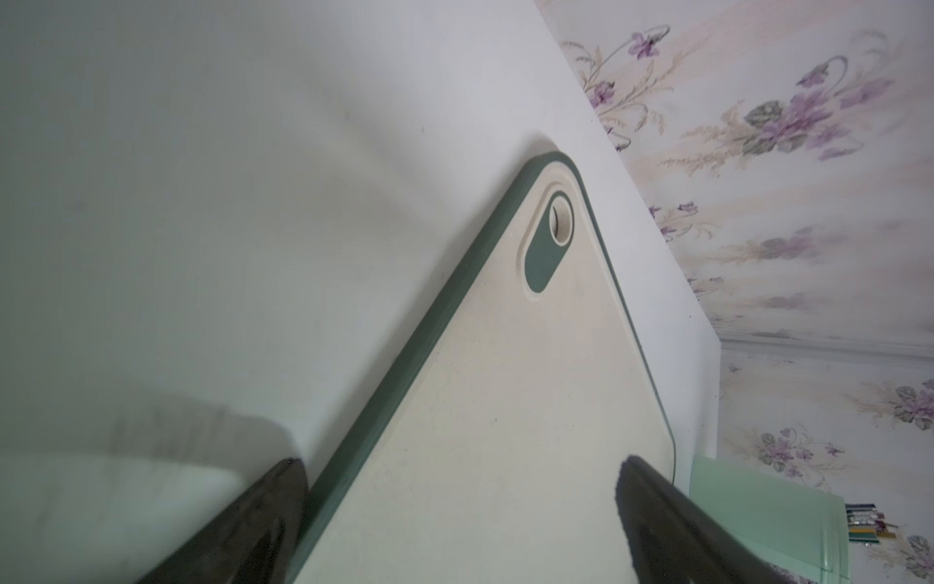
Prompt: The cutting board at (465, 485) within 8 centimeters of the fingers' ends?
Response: Yes.

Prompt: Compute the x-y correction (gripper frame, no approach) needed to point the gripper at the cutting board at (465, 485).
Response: 0.1 centimeters to the right, then 5.0 centimeters down.

